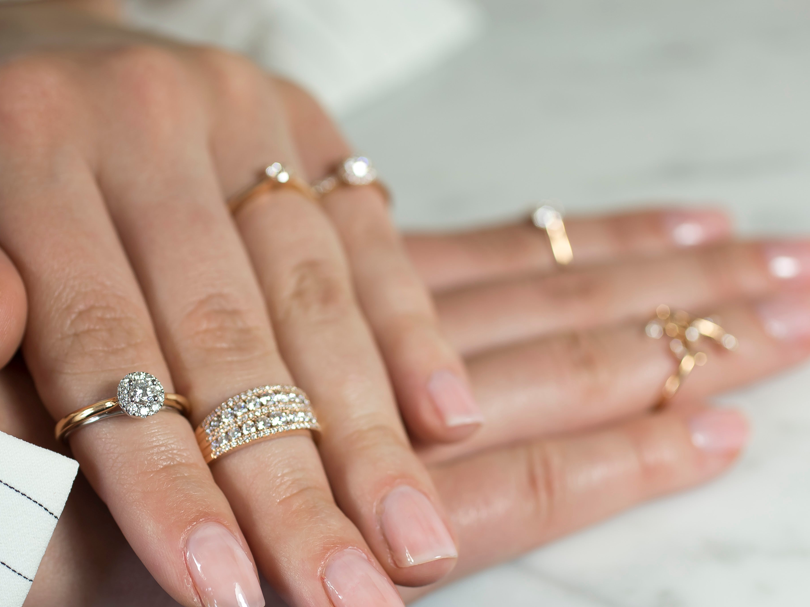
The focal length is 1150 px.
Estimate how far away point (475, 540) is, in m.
0.19
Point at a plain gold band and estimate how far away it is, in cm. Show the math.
Pixel: (109, 411)
Opposite edges: (57, 424), (188, 399)
Apparent span = sqrt((188 - 57)^2 + (424 - 399)^2) = 133 px
True span ≈ 1.9 cm
Depth = focal length * true span / apparent span = 1150 * 1.9 / 133 = 16.4 cm
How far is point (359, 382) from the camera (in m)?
0.19
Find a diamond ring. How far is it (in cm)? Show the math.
Pixel: (125, 402)
Opposite edges: (57, 424), (181, 394)
Apparent span = sqrt((181 - 57)^2 + (424 - 394)^2) = 128 px
True span ≈ 1.9 cm
Depth = focal length * true span / apparent span = 1150 * 1.9 / 128 = 17.1 cm
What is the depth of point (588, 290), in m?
0.24
